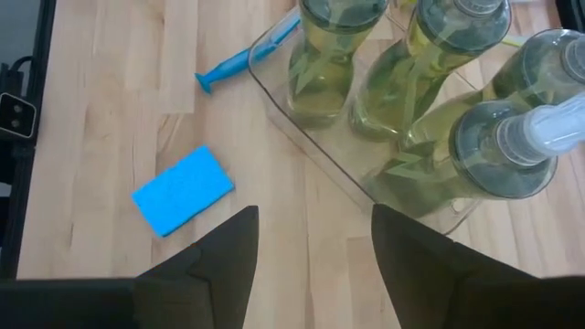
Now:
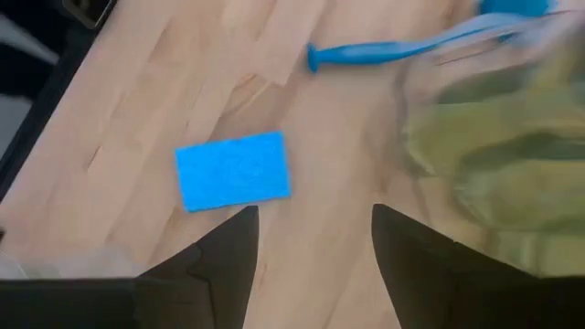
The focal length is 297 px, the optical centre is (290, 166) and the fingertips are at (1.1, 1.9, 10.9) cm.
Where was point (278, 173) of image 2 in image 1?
[215, 176]
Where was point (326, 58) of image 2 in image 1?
[212, 78]
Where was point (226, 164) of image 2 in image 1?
[174, 187]
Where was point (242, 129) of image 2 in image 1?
[176, 157]
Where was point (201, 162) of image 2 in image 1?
[156, 194]
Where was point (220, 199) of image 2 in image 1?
[182, 215]
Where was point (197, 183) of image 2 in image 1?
[159, 210]
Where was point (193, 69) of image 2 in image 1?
[120, 133]
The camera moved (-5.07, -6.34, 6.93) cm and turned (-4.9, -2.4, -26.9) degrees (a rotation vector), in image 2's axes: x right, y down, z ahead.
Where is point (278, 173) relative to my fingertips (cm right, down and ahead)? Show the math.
Same point in image 1: (215, 176)
Lens distortion: small
Without the rotation = (215, 176) rotated by (4.9, 2.4, 26.9) degrees = (237, 119)
Parallax in y = 119 - 173 = -54 px
Pixels from centre = 119 - 166 = -47 px
Depth = (focal length * move down - pixels from centre * move ahead) / parallax = (297 * (-6.34) - (-47) * 6.93) / (-54) = (-1882.98 - (-325.71)) / (-54) = -1557.27 / (-54) = 28.8 cm
Right of the camera = (x - centre x) * depth / focal length = (278 - 290) * 28.8 / 297 = -1.2 cm
Down from the camera = (y - centre y) * depth / focal length = (173 - 166) * 28.8 / 297 = 0.7 cm
From the fingertips = (right, down, depth) - fingertips = (-1.2, 0.7, 28.8) - (1.1, 1.9, 10.9) = (-2.3, -1.2, 17.9) cm
Between the fingers? no
